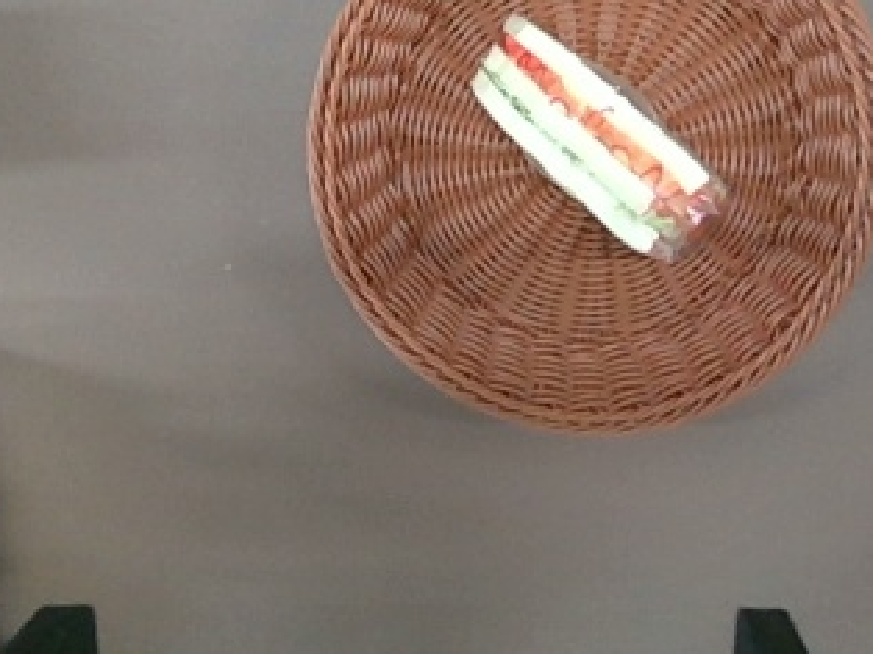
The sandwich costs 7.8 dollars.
What's the depth of the basket @ <443, 293> in this frame?
0.605 metres
Is the sandwich @ <601, 134> small enough across to fit a 0.041 metres opening? True or false?
false
Along the viewing direction, how far away is the sandwich @ <601, 134>?
0.499 metres
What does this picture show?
A wrapped sandwich lies in a round brown wicker basket on a plain grey surface, with two dark gripper tips at the bottom edge.
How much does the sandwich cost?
The sandwich costs 7.8 dollars.
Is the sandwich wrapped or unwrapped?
The sandwich is wrapped in clear packaging.
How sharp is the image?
Slightly blurry
